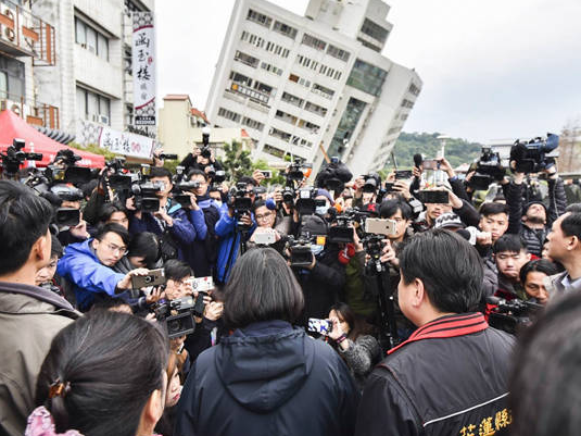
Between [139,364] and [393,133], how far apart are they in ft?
194

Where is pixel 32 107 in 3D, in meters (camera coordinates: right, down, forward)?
(-8.11, -3.47, 14.18)

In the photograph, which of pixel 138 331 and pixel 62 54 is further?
pixel 62 54

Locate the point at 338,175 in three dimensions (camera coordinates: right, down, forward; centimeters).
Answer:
(62, -55, 571)

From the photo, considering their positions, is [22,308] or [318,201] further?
[318,201]

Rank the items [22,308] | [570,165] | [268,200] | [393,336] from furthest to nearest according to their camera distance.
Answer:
1. [570,165]
2. [268,200]
3. [393,336]
4. [22,308]

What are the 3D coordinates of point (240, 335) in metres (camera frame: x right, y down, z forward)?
(-0.21, 0.51, 1.89)

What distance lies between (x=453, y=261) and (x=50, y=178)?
3.60m

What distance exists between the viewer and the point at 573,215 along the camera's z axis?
2.66 meters

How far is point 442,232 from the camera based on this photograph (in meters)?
1.89

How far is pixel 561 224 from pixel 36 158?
432 centimetres

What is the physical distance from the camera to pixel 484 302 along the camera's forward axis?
3198 millimetres

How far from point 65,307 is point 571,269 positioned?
2828 mm

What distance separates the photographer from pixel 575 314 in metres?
0.59

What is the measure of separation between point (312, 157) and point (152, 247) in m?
45.6

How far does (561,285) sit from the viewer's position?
9.19 feet

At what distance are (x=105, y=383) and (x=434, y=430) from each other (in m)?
1.09

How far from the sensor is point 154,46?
17530 mm

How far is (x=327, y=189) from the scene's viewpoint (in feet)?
19.5

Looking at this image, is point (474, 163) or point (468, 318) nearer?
point (468, 318)

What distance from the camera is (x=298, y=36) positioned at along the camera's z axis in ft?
160

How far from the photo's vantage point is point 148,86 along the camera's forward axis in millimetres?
17446

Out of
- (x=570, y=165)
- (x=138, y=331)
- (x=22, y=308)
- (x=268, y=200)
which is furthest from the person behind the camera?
(x=570, y=165)
